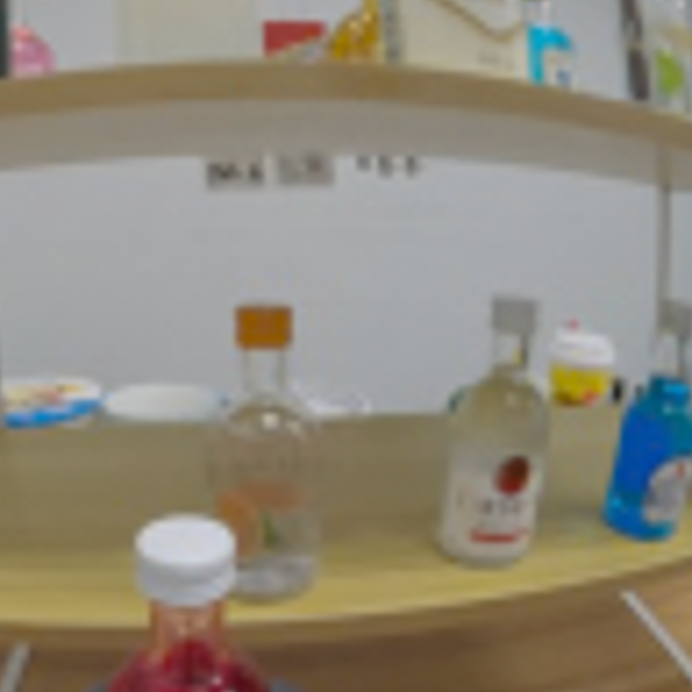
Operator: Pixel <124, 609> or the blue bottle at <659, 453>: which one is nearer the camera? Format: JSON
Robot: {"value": "pixel <124, 609>"}
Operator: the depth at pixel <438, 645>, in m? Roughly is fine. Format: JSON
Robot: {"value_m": 0.40}
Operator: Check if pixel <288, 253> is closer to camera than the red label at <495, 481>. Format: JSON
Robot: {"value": false}
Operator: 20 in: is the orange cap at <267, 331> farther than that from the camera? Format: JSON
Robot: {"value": false}
